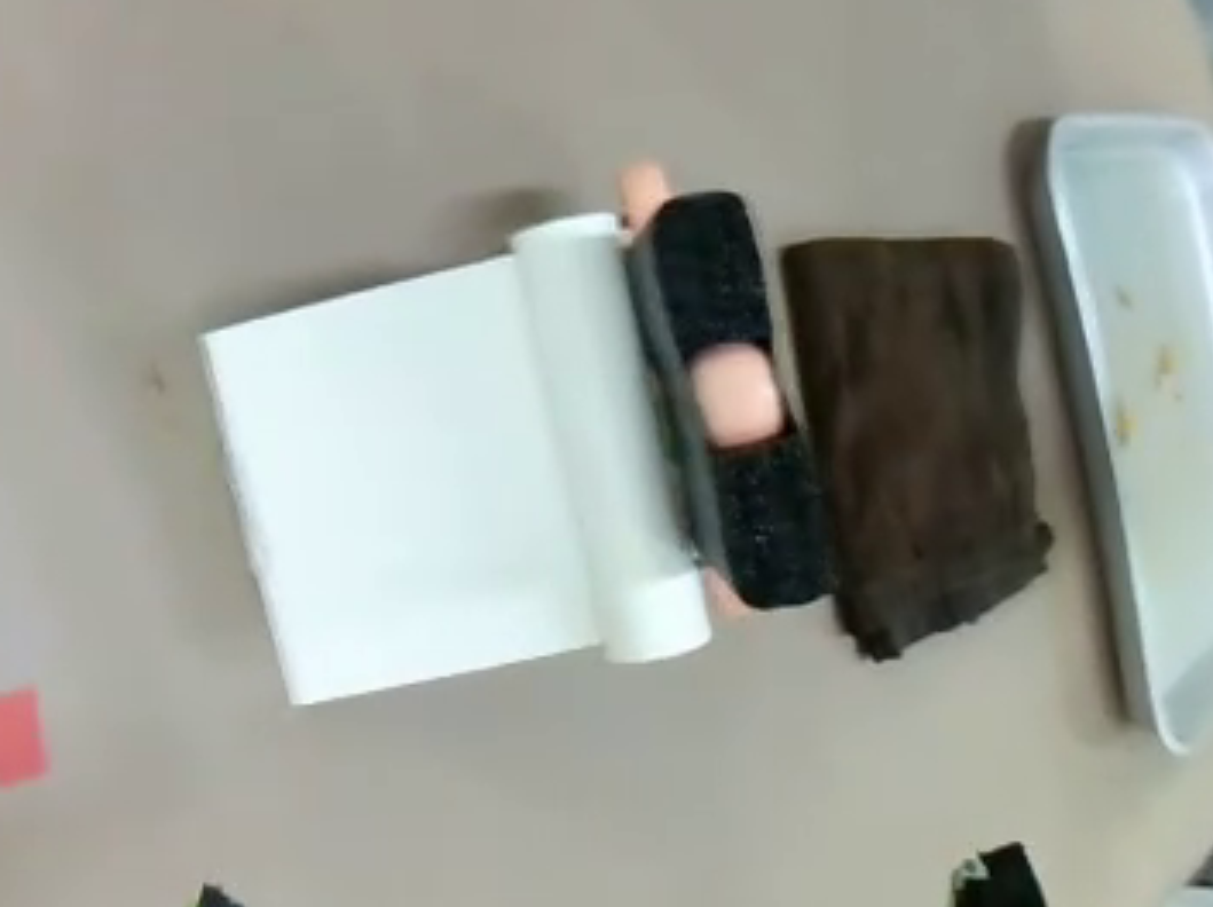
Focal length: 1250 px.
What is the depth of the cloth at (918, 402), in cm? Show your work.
True size ≈ 16.4 cm
Edges: (896, 243), (951, 627)
Apparent size = √((951 - 896)² + (627 - 243)²) = 388 px
Distance from the camera = focal length · true size / apparent size = 1250 · 16.4 / 388 = 52.8 cm
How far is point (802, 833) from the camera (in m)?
0.454
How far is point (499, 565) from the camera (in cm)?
31.3
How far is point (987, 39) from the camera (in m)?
0.598
